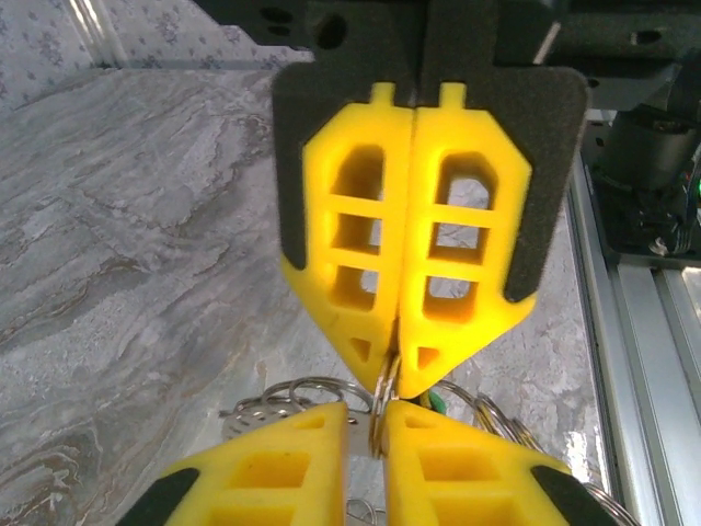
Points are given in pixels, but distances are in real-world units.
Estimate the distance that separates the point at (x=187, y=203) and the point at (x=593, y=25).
383 mm or so.
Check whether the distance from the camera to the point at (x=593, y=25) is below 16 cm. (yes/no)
yes
